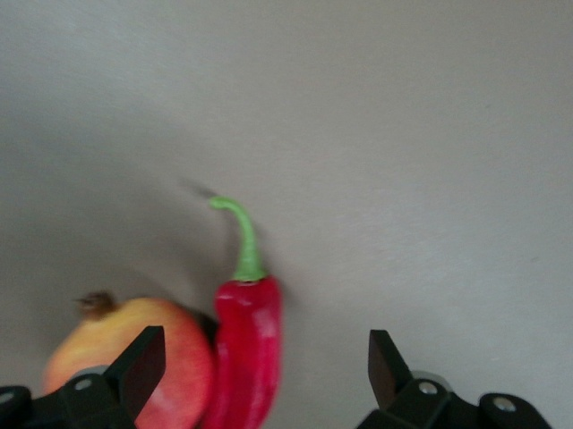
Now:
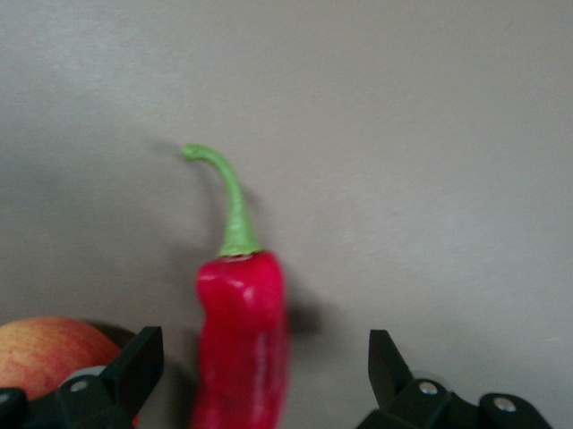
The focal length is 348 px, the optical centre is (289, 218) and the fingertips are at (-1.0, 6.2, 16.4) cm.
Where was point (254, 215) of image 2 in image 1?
[262, 243]
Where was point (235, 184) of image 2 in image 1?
[249, 227]
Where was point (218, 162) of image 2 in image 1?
[237, 210]
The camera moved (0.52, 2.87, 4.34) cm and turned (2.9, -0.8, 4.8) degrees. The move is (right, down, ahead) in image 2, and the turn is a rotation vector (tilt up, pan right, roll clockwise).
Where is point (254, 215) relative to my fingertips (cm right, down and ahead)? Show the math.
In image 1: (262, 243)
Lens distortion: small
Without the rotation = (262, 243) rotated by (-2.9, 0.8, -4.8) degrees = (270, 263)
Shift in y = 263 - 215 = 48 px
Pixels from centre = 263 - 218 = 45 px
Depth = (focal length * move down - pixels from centre * move ahead) / shift = (348 * 2.87 - 45 * 4.34) / 48 = (998.76 - 195.3) / 48 = 803.46 / 48 = 16.7 cm
Right of the camera = (x - centre x) * depth / focal length = (254 - 289) * 16.7 / 348 = -1.7 cm
Down from the camera = (y - centre y) * depth / focal length = (215 - 218) * 16.7 / 348 = -0.1 cm
From the fingertips = (right, down, depth) - fingertips = (-1.7, -0.1, 16.7) - (-1.0, 6.2, 16.4) = (-0.7, -6.3, 0.3) cm
Between the fingers? no
